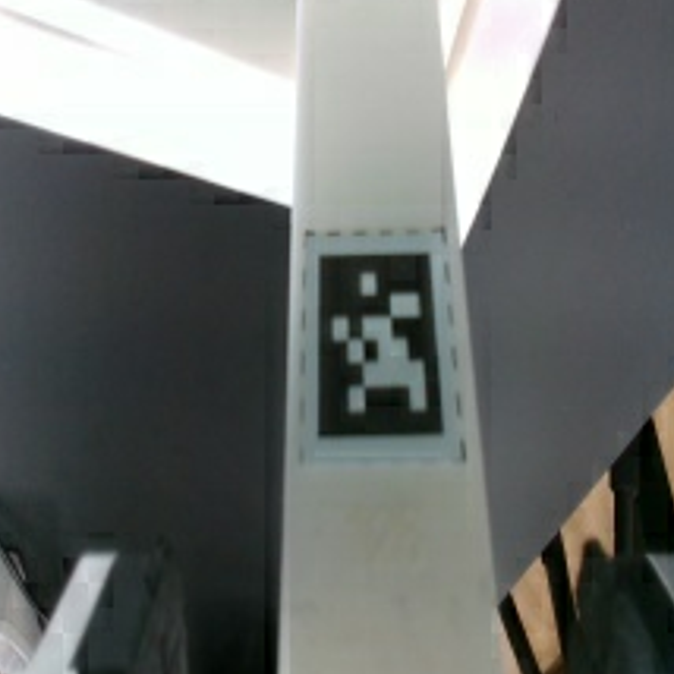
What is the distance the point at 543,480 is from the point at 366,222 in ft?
0.846

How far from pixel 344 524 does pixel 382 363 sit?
0.65 inches

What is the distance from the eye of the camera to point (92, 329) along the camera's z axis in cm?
23.6

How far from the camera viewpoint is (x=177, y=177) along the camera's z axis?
0.194 meters

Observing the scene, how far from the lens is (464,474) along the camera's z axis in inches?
2.99

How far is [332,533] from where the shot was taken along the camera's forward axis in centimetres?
7.3

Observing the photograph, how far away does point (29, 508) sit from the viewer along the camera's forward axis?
0.320 m

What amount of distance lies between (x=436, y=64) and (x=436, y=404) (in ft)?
0.145

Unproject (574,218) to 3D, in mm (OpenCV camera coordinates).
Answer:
(99, -28, 206)

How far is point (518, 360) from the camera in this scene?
0.821 ft

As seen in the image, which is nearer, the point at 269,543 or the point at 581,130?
the point at 581,130

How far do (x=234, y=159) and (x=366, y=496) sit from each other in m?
0.095

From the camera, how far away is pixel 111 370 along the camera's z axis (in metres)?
0.251

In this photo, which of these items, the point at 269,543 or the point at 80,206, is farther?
the point at 269,543

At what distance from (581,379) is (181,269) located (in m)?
0.202

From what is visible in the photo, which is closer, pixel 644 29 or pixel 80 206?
pixel 644 29

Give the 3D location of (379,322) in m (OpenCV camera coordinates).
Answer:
(0.007, -0.001, 0.084)

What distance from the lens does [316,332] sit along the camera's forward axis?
83 millimetres

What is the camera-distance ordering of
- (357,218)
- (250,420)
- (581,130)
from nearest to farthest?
(357,218) → (581,130) → (250,420)

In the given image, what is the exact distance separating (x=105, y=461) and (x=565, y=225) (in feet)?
0.834

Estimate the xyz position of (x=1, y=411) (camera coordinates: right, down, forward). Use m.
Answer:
(-0.178, 0.022, 0.268)

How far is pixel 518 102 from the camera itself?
146 mm

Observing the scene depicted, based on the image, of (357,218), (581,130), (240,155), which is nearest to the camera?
(357,218)
